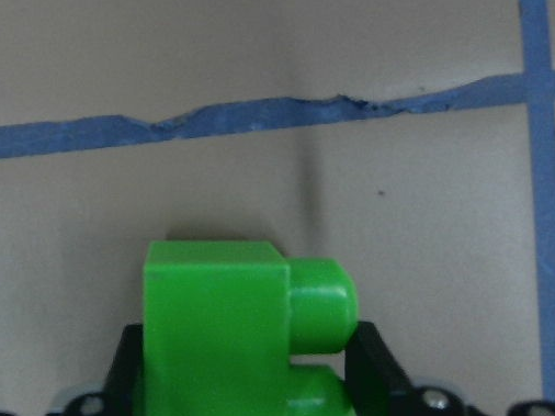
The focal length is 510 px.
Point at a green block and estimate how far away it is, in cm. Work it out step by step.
Pixel: (230, 307)
Opposite edges: (144, 335), (350, 335)
Size in the image = 350 - 144 = 206 px
True size ≈ 5.8 cm
Distance from the camera = focal length · true size / size in the image = 510 · 5.8 / 206 = 14.4 cm
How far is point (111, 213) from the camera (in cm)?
18.1
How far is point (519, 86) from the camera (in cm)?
18.9
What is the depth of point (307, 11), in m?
0.183
